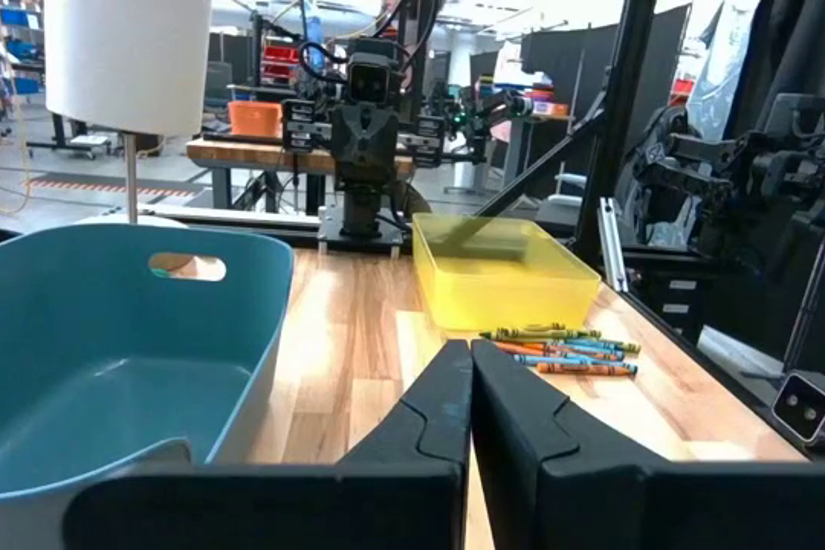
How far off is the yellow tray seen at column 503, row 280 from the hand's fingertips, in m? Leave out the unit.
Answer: 0.417
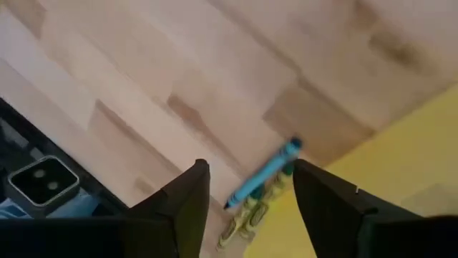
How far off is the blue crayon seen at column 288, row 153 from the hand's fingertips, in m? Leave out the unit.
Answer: 0.062
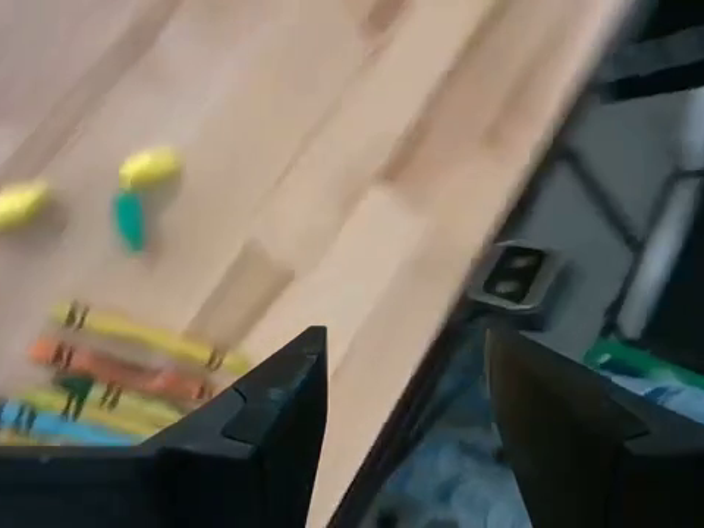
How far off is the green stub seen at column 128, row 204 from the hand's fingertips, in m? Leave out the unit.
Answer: 0.152
